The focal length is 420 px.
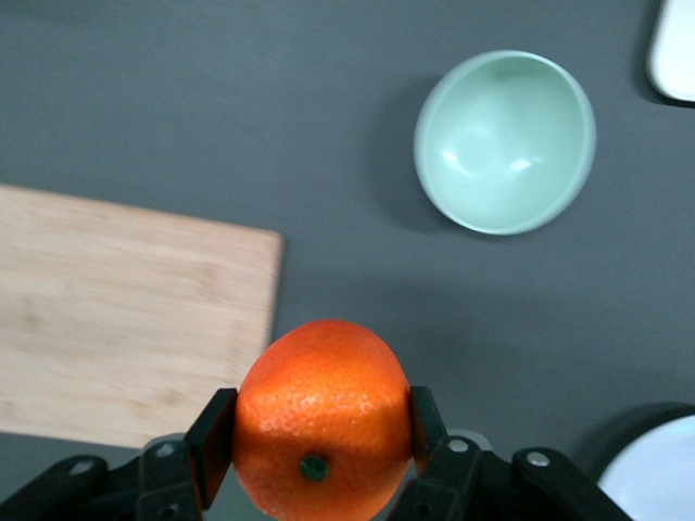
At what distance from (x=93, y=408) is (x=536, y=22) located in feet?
1.743

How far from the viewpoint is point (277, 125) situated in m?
0.357

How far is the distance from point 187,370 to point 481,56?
384mm

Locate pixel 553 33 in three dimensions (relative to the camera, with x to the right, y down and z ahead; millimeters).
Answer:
(169, -194, 348)

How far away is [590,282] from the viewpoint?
40.3cm

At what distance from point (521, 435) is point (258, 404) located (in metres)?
0.398

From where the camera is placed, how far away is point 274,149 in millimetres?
362

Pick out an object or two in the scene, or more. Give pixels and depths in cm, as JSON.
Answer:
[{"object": "orange", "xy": [320, 413], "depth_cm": 12.7}]

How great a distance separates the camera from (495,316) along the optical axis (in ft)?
1.338

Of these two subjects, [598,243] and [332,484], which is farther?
[598,243]

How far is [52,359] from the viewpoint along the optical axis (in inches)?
15.35

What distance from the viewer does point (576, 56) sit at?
0.354 m

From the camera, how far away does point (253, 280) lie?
0.376 metres

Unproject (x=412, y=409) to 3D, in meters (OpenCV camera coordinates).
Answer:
(0.022, 0.051, 0.148)

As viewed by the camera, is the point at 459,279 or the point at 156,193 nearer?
the point at 156,193

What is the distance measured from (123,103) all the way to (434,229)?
288mm

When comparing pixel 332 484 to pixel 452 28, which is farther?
pixel 452 28

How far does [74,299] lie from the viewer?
1.234 feet
